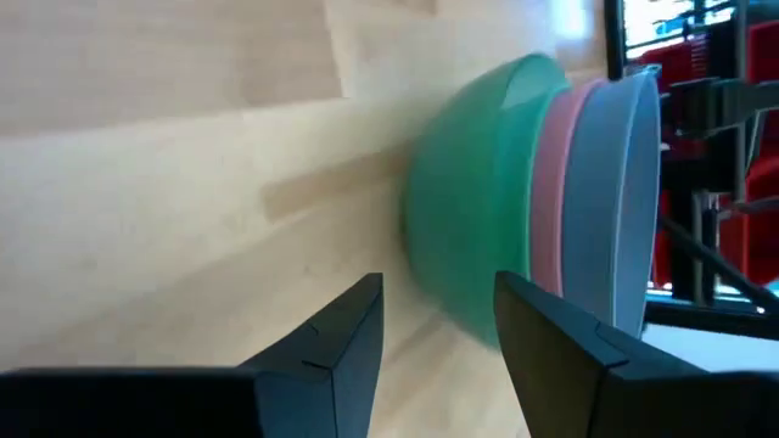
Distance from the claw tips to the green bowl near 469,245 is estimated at 6.8cm.
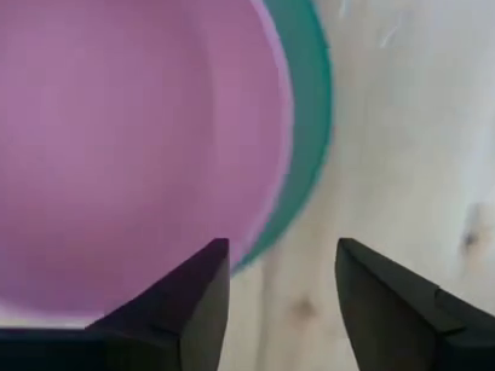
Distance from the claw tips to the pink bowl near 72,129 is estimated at 15.8cm.
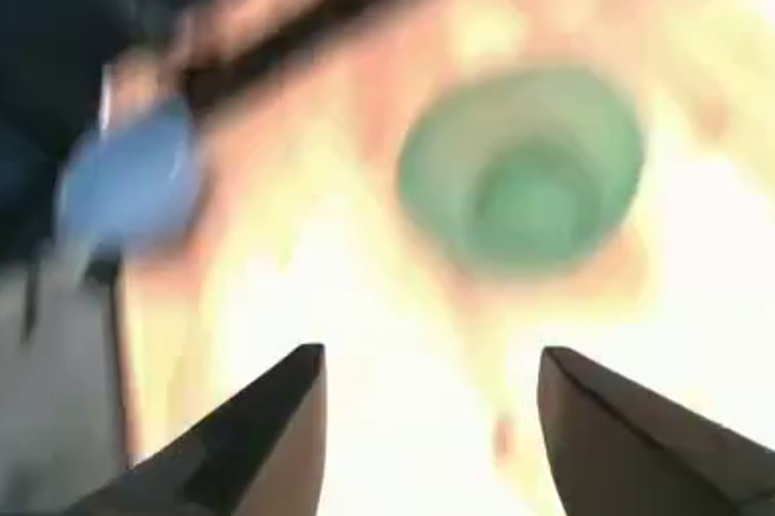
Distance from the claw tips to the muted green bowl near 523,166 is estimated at 41.5cm.
